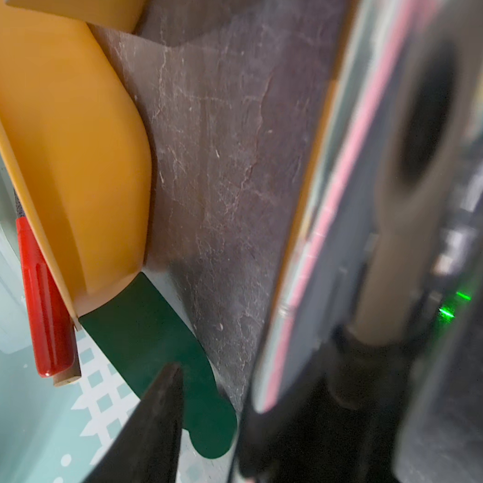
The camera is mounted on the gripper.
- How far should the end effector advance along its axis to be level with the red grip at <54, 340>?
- about 9.8 cm
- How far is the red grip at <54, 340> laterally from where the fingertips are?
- 13.6 cm to the left
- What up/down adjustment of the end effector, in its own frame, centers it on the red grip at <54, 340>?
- 9.4 cm down
